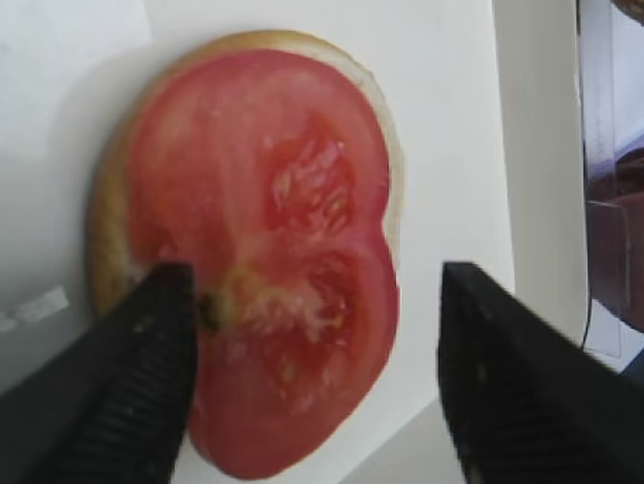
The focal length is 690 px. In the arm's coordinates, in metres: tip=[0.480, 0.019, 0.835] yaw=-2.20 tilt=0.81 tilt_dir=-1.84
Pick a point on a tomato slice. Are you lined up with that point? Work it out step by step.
Tomato slice: pixel (264, 250)
Going straight down, the gripper lands at: (239, 285)
Gap right in the picture: about 0.005 m
Gap up in the picture: about 0.006 m
Picture right, in the arm's axes = (cos(yaw), sin(yaw)) = (cos(-2.20), sin(-2.20)) = (-0.589, -0.808)
Picture up, in the arm's axes = (-sin(yaw), cos(yaw)) = (0.808, -0.589)
Move = gap right * picture right + gap up * picture up = 0.005 * (-0.589, -0.808) + 0.006 * (0.808, -0.589) = (0.002, -0.008) m
New position = tip + move = (0.480, 0.019) + (0.002, -0.008) = (0.482, 0.011) m
Length of the move = sqrt(0.002^2 + (-0.008)^2) = 0.008 m
Lined up (within 0.02 m)? 0.008 < 0.02, so yes
